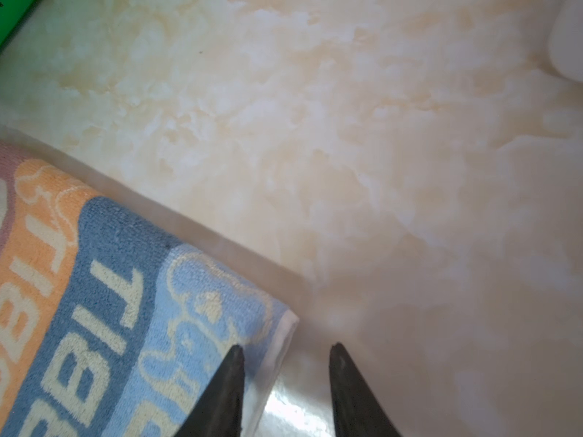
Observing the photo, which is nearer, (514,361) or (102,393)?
(514,361)

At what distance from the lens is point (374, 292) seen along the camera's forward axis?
113 mm

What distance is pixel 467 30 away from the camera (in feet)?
0.383

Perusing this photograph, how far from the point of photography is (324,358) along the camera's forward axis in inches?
4.51

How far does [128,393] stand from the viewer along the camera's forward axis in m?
0.123

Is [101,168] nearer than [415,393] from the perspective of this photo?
No

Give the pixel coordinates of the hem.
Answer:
(277, 351)

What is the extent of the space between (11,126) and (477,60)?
304mm

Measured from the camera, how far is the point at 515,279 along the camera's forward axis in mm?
102

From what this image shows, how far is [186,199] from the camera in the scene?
13.9cm

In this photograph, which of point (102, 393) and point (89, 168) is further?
point (89, 168)

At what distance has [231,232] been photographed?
13.1 centimetres

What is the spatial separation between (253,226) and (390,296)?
0.238ft

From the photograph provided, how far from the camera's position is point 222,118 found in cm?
14.0

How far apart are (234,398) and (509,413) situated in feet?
0.351

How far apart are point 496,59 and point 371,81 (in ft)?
0.175

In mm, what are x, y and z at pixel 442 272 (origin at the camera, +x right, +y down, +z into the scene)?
(65, 22, 108)

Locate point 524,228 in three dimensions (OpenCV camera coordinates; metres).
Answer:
(0.096, 0.004, 0.104)
